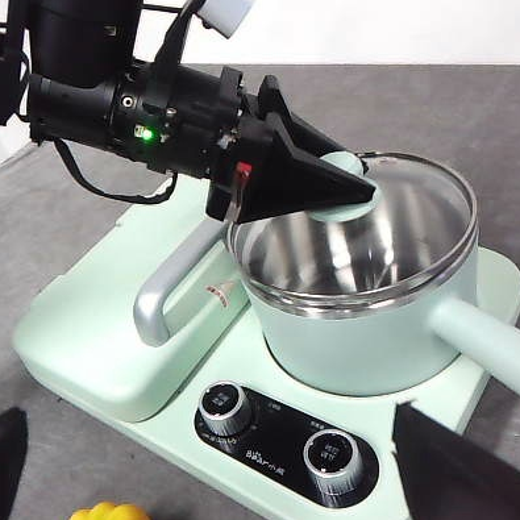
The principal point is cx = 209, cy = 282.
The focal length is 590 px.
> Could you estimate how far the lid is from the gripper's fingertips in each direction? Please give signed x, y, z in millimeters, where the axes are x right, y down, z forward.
(79, -31, 282)
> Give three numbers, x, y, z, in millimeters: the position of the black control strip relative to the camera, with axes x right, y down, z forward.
(40, 107, 388)
